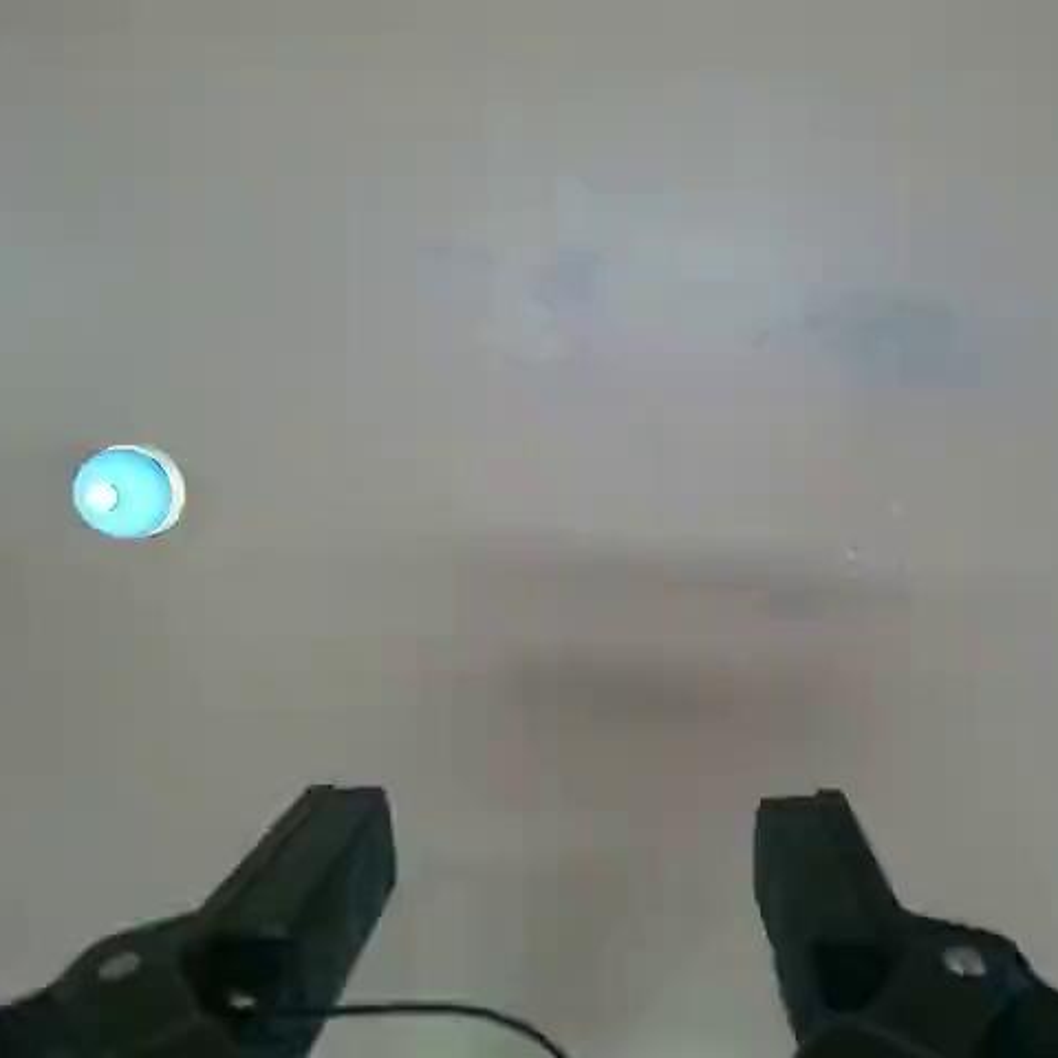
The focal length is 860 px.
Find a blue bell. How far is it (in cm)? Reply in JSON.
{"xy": [126, 494], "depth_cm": 55.1}
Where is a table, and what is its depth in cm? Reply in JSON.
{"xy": [805, 329], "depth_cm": 55.9}
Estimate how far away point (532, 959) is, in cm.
64.4
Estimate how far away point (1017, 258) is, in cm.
55.0
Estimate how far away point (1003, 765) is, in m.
0.612
